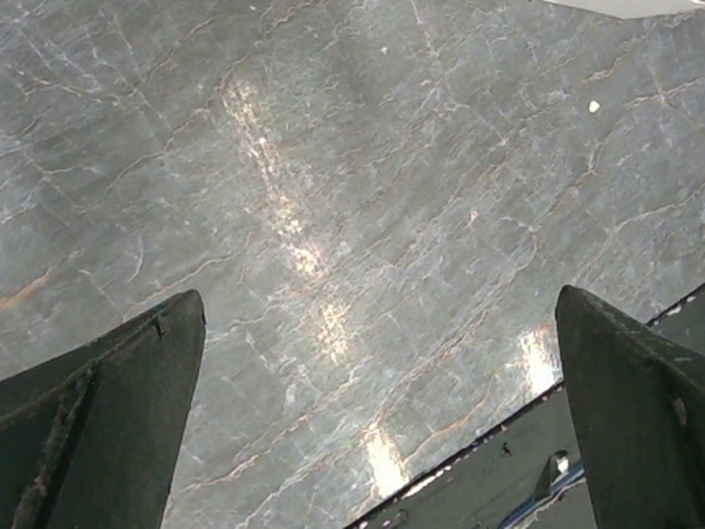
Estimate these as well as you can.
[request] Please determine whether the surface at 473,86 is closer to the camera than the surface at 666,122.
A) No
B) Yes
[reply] B
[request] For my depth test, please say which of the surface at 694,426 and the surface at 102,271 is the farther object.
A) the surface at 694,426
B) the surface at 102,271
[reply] B
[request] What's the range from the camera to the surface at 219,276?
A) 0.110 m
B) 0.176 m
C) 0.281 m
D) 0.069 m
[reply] C
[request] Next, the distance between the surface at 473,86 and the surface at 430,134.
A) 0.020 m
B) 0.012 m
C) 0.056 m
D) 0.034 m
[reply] D
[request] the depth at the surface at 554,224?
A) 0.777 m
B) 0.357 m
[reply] B
